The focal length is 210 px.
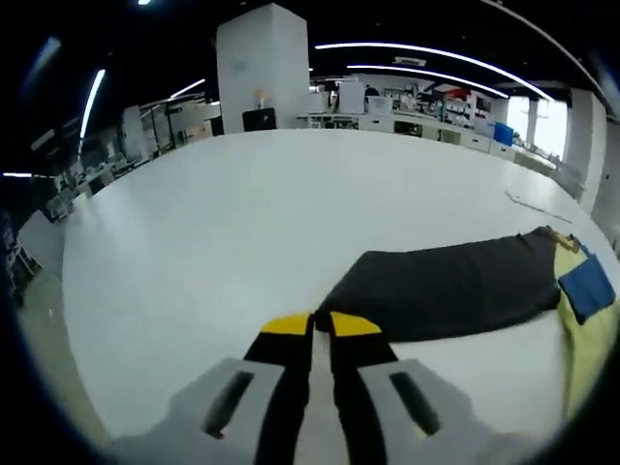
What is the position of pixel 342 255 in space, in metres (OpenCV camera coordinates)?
(0.027, 0.030, 0.227)

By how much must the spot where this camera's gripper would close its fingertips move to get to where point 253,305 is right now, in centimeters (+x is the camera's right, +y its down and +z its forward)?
(-5.6, 1.9, 4.4)

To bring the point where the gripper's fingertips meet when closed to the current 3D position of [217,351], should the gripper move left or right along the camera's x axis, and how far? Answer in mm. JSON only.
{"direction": "left", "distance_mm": 77}

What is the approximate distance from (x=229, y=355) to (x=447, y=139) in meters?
2.90

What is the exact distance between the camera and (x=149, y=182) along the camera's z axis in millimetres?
581

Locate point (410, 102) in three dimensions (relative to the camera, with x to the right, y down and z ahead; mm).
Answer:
(2650, -3635, 4607)

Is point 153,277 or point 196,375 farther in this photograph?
point 153,277

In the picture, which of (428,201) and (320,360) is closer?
(320,360)

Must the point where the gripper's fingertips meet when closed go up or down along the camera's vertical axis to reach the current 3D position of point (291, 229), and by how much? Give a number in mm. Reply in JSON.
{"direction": "up", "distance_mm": 50}

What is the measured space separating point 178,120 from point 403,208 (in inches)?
236.84

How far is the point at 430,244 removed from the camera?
224 mm

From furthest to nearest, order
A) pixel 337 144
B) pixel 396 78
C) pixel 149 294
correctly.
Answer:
pixel 396 78 → pixel 337 144 → pixel 149 294

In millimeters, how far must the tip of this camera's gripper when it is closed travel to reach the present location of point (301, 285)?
68

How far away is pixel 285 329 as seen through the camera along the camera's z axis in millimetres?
95

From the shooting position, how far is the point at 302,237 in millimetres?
257

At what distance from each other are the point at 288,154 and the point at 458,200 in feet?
1.58

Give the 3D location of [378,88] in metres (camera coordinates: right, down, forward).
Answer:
(1.853, -4.305, 5.002)

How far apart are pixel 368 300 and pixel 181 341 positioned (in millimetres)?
164

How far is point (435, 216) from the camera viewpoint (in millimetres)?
275

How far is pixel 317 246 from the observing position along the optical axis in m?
0.24

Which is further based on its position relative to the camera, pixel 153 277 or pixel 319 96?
pixel 319 96

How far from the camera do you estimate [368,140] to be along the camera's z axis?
2.346 ft

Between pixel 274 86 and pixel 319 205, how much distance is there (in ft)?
8.86

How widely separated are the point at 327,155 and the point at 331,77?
6.11m

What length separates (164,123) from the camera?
3706 mm

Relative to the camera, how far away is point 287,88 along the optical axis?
89.49 inches

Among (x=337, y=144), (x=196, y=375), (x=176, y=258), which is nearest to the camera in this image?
(x=196, y=375)
